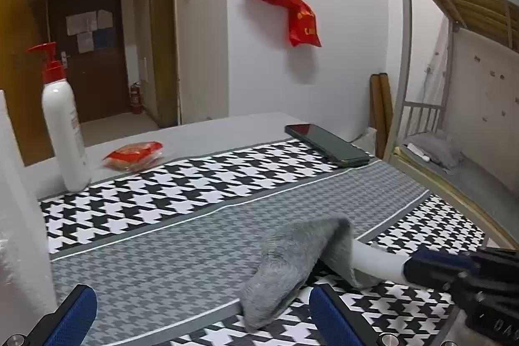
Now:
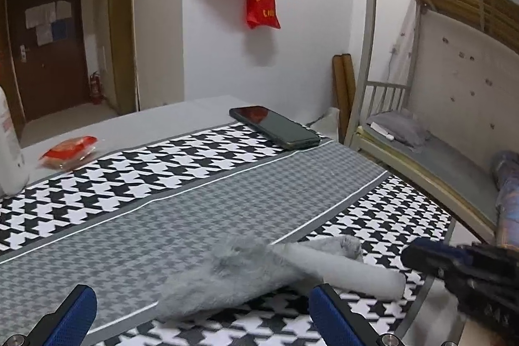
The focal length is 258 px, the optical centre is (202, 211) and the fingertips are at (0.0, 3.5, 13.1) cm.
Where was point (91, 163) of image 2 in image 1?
[158, 167]
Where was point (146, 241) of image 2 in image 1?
[224, 243]
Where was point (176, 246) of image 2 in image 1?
[254, 248]
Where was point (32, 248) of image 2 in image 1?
[104, 243]
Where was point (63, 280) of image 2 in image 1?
[141, 275]
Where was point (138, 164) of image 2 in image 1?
[206, 172]
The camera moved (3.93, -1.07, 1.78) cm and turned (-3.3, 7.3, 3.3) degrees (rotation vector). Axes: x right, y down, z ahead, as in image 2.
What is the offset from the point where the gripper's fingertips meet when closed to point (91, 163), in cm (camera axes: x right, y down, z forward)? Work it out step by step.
Same point in image 1: (158, 167)
Lens distortion: too large to triangulate
Depth by eye ≈ 31.8 cm
Right of the camera ≈ -14.7 cm
Down from the camera ≈ -6.4 cm
Offset = (right, down, depth) - fingertips = (-14.7, -6.4, 31.8) - (0.0, 3.5, 13.1) = (-14.7, -9.9, 18.7) cm
Between the fingers? no
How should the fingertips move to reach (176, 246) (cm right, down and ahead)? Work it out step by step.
Same point in image 1: (254, 248)
Lens distortion: small
Without the rotation = (254, 248) rotated by (3.3, -7.3, -3.3) degrees = (222, 230)
Shift in x = 222 - 176 = 46 px
Pixels from centre = 222 - 202 = 20 px
Depth = (focal length × move right - pixels from centre × move ahead) / shift = (258 × 3.93 - 20 × 1.78) / 46 = (1013.94 - 35.6) / 46 = 978.34 / 46 = 21.3 cm
Right of the camera = (x - centre x) × depth / focal length = (176 - 202) × 21.3 / 258 = -2.1 cm
Down from the camera = (y - centre y) × depth / focal length = (246 - 211) × 21.3 / 258 = 2.9 cm
Offset = (right, down, depth) - fingertips = (-2.1, 2.9, 21.3) - (0.0, 3.5, 13.1) = (-2.1, -0.6, 8.2) cm
Between the fingers? no
